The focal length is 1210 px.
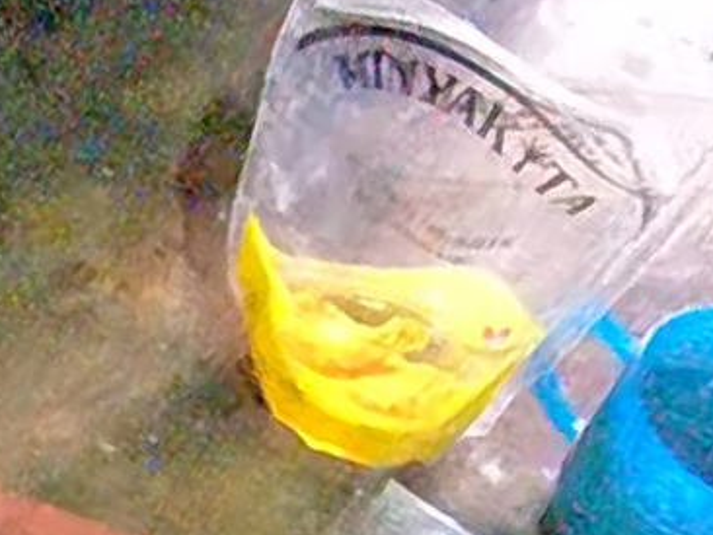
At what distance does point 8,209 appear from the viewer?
54.6cm

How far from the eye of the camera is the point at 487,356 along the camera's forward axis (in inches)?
17.60

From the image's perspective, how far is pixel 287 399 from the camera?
1.663 ft

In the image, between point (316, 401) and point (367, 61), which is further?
point (316, 401)

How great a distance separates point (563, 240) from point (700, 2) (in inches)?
14.17

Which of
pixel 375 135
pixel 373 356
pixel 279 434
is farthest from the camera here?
pixel 279 434

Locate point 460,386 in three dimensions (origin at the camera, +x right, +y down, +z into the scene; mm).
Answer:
(39, 45, 466)

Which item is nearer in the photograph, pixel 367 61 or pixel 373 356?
pixel 367 61

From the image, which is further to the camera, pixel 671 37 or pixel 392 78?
pixel 671 37

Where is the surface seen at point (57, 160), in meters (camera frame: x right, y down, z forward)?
(-0.136, -0.049, 0.540)

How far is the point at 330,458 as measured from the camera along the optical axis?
513mm

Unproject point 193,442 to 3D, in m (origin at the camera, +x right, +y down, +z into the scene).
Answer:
(-0.071, 0.076, 0.524)

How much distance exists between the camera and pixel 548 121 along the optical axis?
0.365 meters

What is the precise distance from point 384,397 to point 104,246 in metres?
0.160

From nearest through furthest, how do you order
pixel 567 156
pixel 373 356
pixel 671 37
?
1. pixel 567 156
2. pixel 373 356
3. pixel 671 37

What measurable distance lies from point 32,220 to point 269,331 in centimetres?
13.6

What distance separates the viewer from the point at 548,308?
0.447 meters

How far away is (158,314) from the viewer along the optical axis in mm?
563

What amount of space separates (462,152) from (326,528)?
0.194 meters

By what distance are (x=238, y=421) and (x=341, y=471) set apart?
4.9 centimetres

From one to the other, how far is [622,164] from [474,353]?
0.332ft

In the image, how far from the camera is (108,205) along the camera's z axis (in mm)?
548

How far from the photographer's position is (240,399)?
526 millimetres
